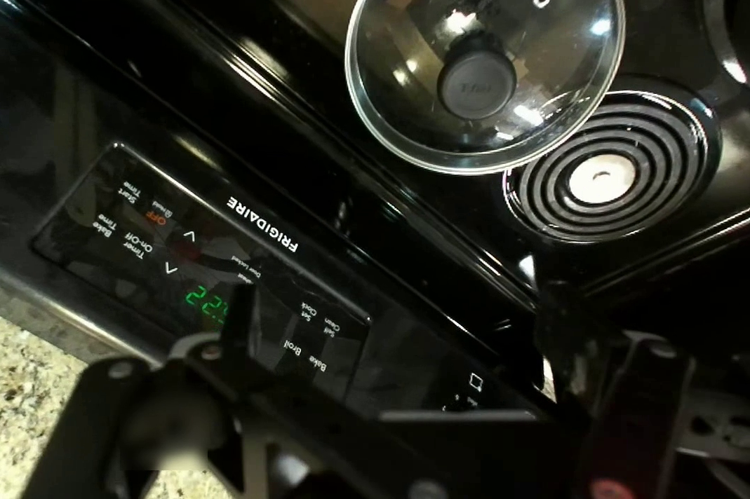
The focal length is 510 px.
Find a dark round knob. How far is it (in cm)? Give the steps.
Pixel: (477, 78)
Endpoints: (438, 84), (516, 84)
Size in the image = 516 - 438 = 78 px
True size ~ 5.2 cm
Distance from the camera = focal length * true size / size in the image = 510 * 5.2 / 78 = 34.0 cm
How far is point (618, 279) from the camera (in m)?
0.55
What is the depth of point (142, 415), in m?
0.10
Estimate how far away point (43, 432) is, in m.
0.32
